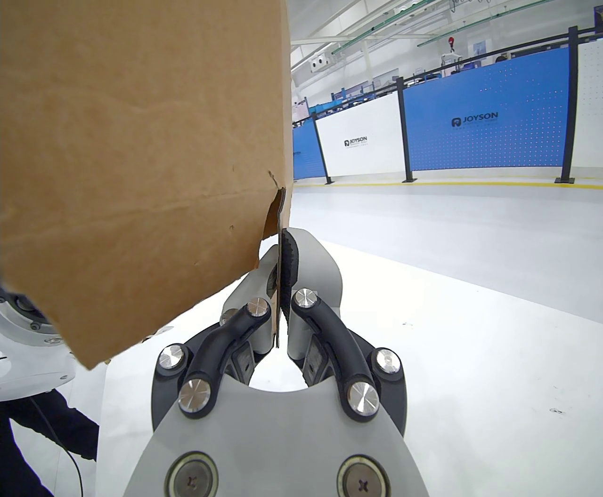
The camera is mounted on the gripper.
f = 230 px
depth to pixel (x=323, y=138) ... 3.28 meters
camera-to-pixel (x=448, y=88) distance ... 2.04 meters
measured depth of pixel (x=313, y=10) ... 4.62 meters
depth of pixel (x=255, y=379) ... 0.33 meters
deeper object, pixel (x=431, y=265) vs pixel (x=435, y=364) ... pixel (x=431, y=265)
